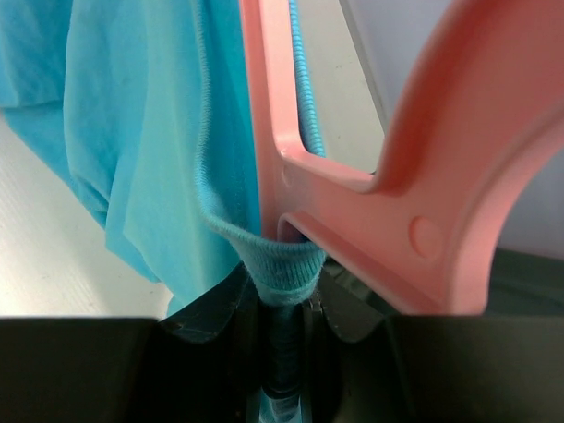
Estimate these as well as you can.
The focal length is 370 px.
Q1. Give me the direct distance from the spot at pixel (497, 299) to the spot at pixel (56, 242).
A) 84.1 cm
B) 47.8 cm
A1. B

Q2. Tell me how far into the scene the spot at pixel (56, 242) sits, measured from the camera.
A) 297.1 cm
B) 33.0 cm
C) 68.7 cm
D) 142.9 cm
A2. B

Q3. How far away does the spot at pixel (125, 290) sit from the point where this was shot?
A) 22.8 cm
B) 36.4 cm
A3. B

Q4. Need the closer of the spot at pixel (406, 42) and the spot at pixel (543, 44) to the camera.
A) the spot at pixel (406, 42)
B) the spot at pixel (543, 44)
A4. B

